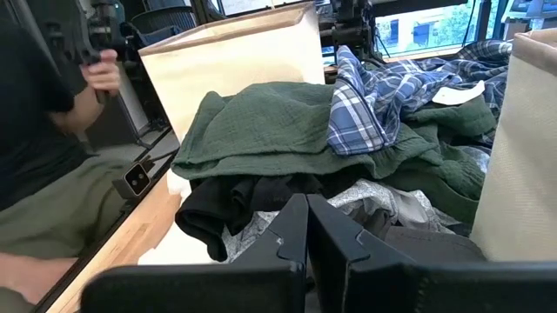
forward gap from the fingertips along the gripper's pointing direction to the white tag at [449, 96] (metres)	0.204
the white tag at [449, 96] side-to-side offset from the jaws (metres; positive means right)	0.163
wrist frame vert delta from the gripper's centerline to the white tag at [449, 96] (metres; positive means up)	0.012
